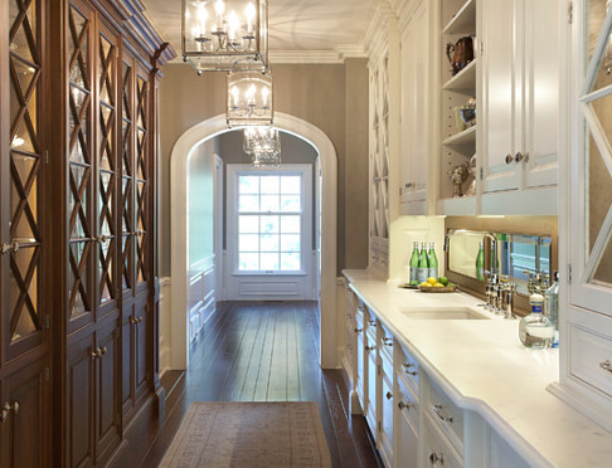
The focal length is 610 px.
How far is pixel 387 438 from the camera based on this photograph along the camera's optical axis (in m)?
3.24

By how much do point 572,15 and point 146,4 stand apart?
3613 millimetres

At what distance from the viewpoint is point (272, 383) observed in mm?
5285

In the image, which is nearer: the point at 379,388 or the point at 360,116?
the point at 379,388

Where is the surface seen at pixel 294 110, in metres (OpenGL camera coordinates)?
(-0.12, 1.18, -5.74)

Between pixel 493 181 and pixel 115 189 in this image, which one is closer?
pixel 493 181

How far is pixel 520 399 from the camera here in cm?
157

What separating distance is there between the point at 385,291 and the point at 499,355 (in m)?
1.87

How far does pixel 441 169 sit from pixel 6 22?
7.76 feet

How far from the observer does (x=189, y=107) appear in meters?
5.68

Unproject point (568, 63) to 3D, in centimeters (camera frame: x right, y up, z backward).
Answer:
(66, 43, -154)

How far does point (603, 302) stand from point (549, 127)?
785 mm

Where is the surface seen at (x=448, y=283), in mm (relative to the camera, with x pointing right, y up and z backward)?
(938, -326, -4026)

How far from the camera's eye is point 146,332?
169 inches

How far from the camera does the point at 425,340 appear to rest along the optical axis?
7.76ft

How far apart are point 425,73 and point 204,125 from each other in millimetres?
2655

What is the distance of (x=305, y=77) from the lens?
18.8 feet

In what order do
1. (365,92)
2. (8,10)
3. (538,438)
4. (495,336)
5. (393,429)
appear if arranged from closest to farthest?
(538,438) → (8,10) → (495,336) → (393,429) → (365,92)

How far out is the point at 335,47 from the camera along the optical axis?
5548 mm

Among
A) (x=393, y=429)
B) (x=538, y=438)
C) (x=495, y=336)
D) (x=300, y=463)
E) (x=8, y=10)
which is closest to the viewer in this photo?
(x=538, y=438)

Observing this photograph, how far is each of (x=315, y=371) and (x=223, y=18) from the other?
13.3ft

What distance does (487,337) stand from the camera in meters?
2.43
